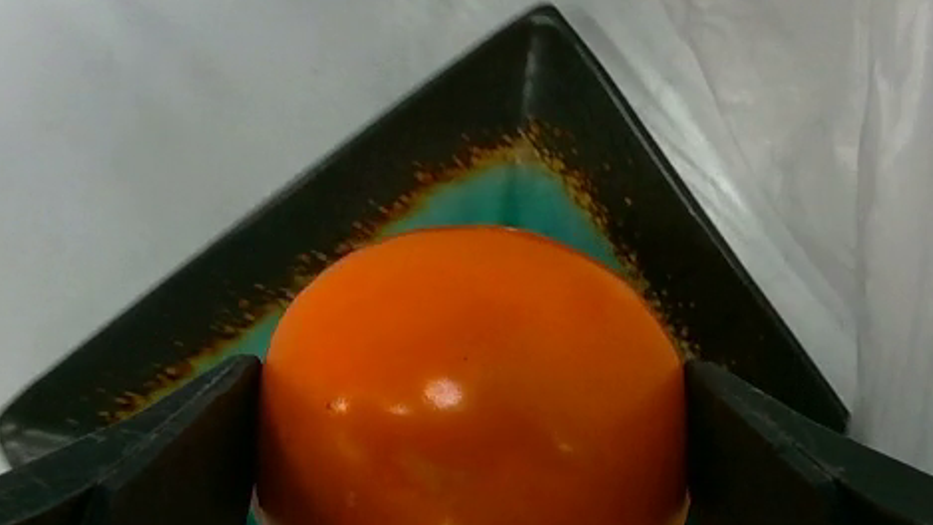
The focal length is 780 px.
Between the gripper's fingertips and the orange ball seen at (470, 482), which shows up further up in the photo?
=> In the photo, the gripper's fingertips appear further up.
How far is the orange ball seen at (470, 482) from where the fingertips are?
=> About 3.8 centimetres straight-line.
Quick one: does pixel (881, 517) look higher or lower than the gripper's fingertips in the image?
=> Pixel (881, 517) is lower in the image.
